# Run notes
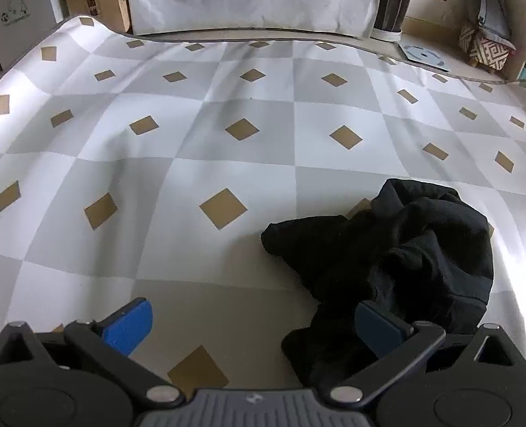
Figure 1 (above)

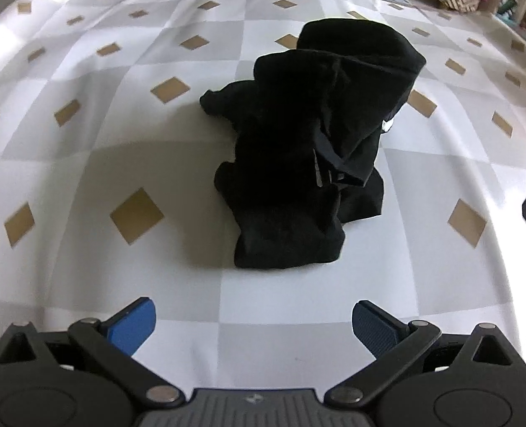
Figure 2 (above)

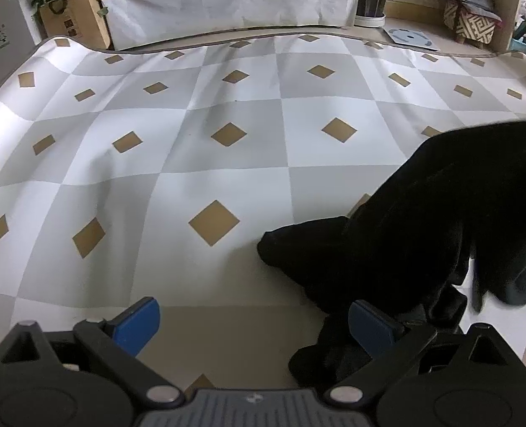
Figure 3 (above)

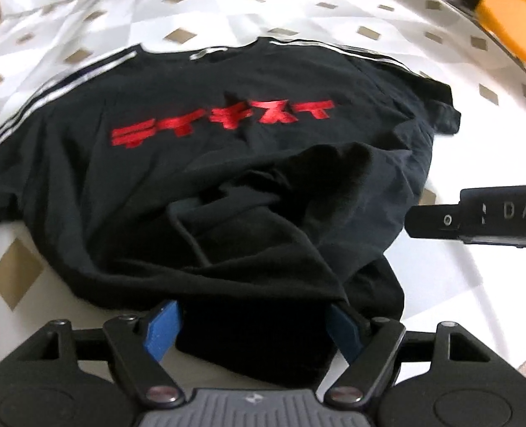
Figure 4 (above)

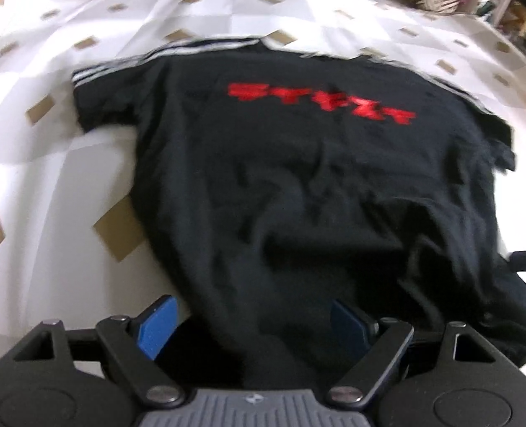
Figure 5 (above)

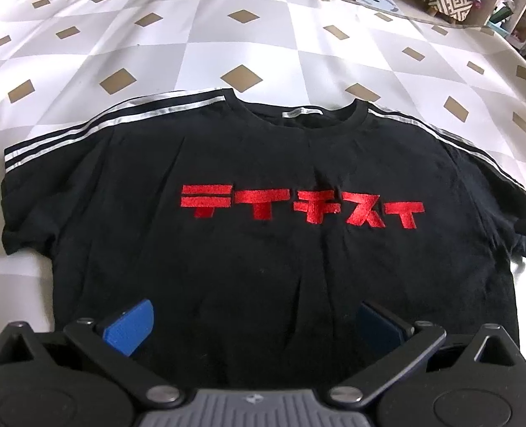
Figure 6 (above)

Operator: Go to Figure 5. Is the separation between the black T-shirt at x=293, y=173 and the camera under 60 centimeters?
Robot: Yes
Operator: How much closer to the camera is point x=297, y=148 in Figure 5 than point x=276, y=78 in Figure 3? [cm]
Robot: 27.6
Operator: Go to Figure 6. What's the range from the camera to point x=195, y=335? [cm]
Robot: 20.2
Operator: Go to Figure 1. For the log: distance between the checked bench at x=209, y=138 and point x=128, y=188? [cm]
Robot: 15.2
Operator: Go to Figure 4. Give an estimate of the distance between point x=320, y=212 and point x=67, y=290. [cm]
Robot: 18.2
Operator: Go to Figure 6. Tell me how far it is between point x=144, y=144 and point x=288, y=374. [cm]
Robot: 23.4
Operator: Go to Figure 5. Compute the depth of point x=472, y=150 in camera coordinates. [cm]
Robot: 32.8
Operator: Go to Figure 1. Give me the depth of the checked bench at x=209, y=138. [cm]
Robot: 47.3
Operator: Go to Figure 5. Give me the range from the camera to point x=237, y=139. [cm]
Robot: 28.6
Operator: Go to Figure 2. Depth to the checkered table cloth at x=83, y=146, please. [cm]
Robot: 33.2
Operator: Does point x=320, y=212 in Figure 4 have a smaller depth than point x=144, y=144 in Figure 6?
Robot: Yes
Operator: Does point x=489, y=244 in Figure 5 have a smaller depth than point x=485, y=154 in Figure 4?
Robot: Yes
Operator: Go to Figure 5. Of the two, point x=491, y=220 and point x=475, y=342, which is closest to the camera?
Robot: point x=475, y=342
